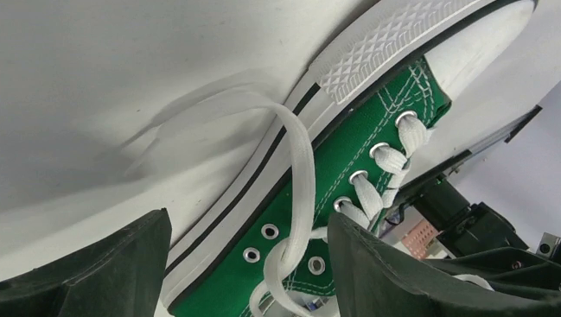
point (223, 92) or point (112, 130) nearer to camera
point (112, 130)
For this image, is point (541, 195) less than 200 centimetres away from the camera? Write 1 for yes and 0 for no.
1
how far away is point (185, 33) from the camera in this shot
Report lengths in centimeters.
11.6 centimetres
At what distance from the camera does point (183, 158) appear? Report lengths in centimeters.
16.3 centimetres
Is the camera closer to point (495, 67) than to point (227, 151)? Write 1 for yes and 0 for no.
0
